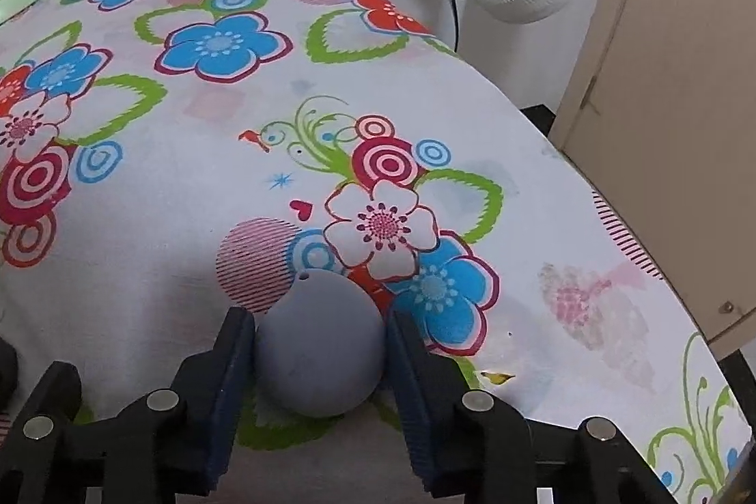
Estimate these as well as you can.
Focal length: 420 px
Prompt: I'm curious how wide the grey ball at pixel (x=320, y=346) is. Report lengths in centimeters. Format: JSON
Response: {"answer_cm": 3.8}

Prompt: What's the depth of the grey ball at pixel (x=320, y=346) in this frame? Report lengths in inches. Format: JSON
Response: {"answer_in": 4.4}

